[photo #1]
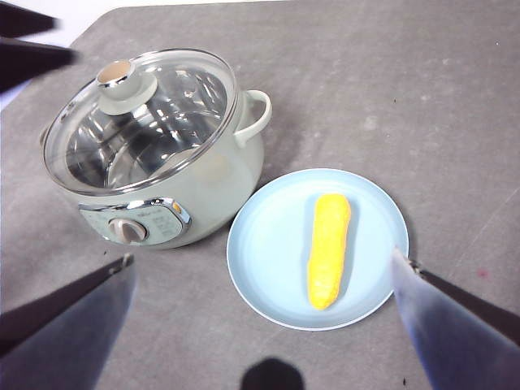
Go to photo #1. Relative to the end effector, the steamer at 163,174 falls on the left.
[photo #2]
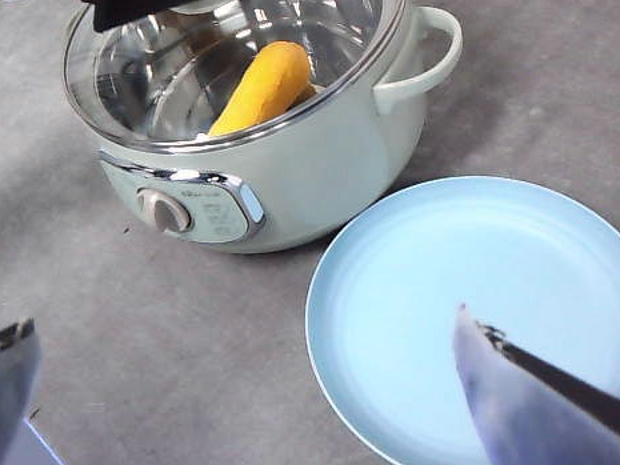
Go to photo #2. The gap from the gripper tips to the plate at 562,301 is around 0.299m.
